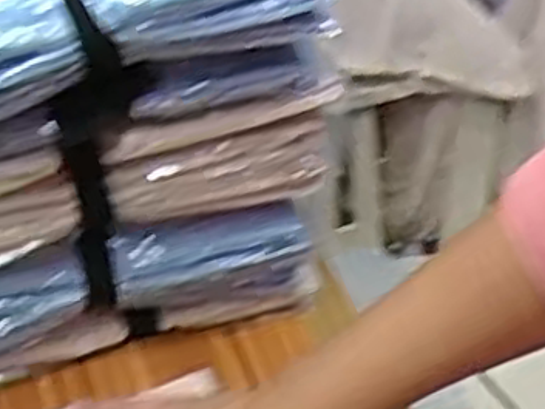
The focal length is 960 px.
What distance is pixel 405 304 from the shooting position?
1.588 feet

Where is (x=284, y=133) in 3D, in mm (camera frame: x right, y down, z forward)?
(6, -38, 521)

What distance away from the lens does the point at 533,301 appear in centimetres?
45.2

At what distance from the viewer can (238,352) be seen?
0.607 m

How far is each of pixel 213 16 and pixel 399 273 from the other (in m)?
0.935

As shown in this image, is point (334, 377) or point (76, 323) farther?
point (76, 323)

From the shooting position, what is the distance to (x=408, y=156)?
131.2cm

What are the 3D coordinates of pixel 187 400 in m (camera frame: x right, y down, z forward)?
(-0.047, 0.108, 0.531)

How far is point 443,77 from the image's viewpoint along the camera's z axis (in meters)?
1.191

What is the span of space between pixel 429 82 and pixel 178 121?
2.482ft

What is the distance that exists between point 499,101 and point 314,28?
791mm

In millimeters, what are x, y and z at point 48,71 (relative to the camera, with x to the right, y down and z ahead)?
(-103, -61, 436)

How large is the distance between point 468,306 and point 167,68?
0.182 m

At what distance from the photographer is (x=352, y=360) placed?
1.614 feet

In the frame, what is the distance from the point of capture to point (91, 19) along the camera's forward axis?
43.6 cm

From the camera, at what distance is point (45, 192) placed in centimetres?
48.9

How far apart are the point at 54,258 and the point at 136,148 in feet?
0.281

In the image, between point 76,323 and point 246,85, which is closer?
point 246,85

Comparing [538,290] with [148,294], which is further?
[148,294]

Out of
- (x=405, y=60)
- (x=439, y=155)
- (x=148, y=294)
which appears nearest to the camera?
(x=148, y=294)

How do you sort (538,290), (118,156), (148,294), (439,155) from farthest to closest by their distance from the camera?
(439,155), (148,294), (118,156), (538,290)

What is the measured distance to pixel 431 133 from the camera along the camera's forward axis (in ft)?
4.255

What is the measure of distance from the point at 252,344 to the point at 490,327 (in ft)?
0.613
